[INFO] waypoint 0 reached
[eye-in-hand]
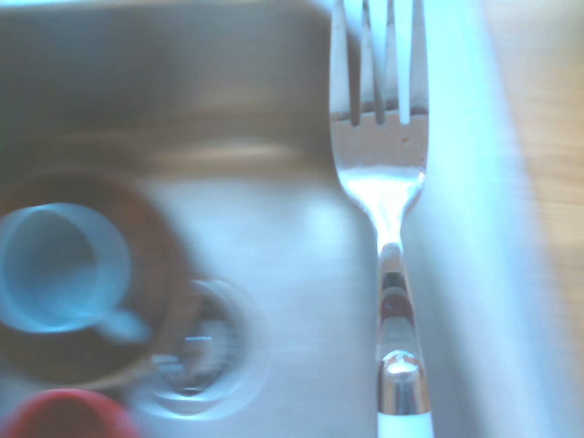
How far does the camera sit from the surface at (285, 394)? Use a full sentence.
Looking through the camera, the surface at (285, 394) is about 45cm away.

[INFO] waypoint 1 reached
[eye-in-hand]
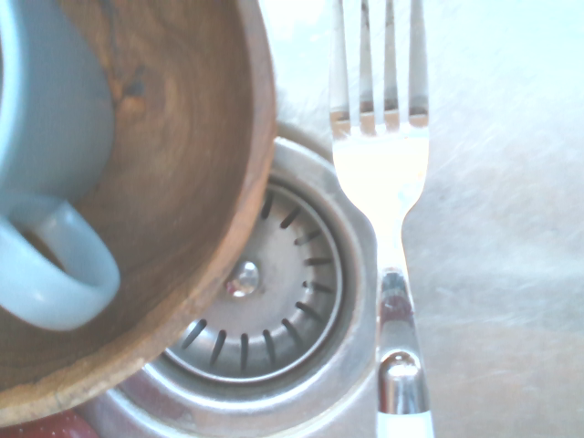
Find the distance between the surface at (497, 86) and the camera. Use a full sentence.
The z-distance from the camera to the surface at (497, 86) is 21cm.

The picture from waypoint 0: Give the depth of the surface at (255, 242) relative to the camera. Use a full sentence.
The estimated depth of the surface at (255, 242) from the camera is 47cm.

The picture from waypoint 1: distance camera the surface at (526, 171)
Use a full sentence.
The distance from the camera to the surface at (526, 171) is 21cm.

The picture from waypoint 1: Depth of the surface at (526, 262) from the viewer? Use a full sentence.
Seen from the camera, the surface at (526, 262) lies at a depth of 21cm.

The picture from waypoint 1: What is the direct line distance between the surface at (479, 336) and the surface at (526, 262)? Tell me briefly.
Straight-line distance, the surface at (479, 336) to the surface at (526, 262): 3cm.

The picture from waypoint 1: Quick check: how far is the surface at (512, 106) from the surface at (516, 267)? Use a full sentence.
The actual distance between the surface at (512, 106) and the surface at (516, 267) is close to 6cm.

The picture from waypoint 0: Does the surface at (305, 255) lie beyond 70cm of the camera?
No

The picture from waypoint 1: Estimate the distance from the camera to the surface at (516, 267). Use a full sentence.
Along the camera's viewing axis, the surface at (516, 267) is 21cm out.

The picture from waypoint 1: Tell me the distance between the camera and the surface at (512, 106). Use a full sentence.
Seen from the camera, the surface at (512, 106) lies at a depth of 21cm.

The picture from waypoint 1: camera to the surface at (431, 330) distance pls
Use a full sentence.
Measured from the camera, the surface at (431, 330) is 21cm away.

